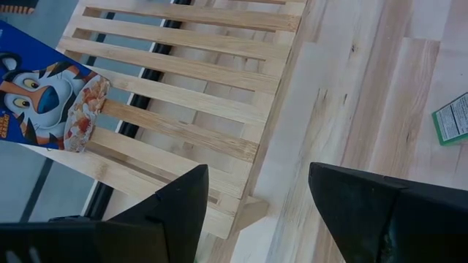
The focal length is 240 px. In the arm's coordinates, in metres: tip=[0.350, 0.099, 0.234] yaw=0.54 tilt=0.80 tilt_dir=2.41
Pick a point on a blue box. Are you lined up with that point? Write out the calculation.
Blue box: at (44, 95)
Where the gripper would land if it went straight down: (296, 214)
Error right in the image ≈ -0.157 m
Error up in the image ≈ 0.071 m
Image right, in the arm's axes = (cos(yaw), sin(yaw)) = (cos(0.54), sin(0.54)) = (0.858, 0.514)
Image up, in the arm's axes = (-sin(yaw), cos(yaw)) = (-0.514, 0.858)
Move = error right * image right + error up * image up = -0.157 * (0.858, 0.514) + 0.071 * (-0.514, 0.858) = (-0.171, -0.020) m
Goal = tip + move = (0.350, 0.099) + (-0.171, -0.020) = (0.179, 0.079) m
Length of the move = sqrt((-0.171)^2 + (-0.020)^2) = 0.172 m
Lined up (within 0.02 m)? 0.172 >= 0.02, so no
